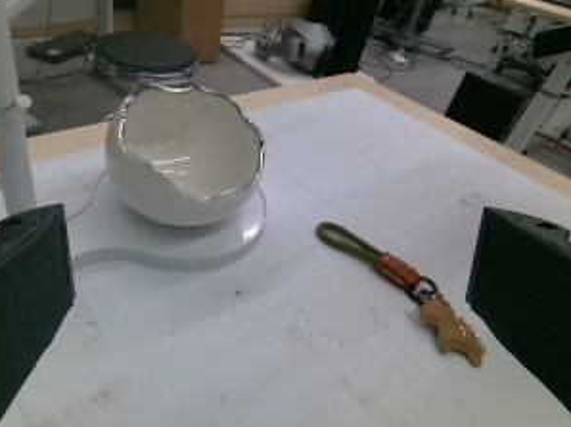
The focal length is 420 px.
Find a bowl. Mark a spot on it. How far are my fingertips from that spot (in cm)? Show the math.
Where the fingertips would meet: at (263, 226), depth ≈ 11.4 cm
Bowl: at (184, 140), depth ≈ 40.1 cm
Ahead = object depth − fingertip depth = 40.1 − 11.4 = 28.7 cm
Right of the fingertips ≈ -5.1 cm
Down from the fingertips ≈ -6.4 cm
Distance = √(ahead² + right² + down²) = √(28.7² + (-5.1)² + (-6.4)²) = 29.8 cm
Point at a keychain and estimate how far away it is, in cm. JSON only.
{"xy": [456, 337], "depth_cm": 32.8}
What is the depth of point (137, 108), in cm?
34.8
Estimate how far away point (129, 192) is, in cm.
33.0
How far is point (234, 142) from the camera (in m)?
0.385
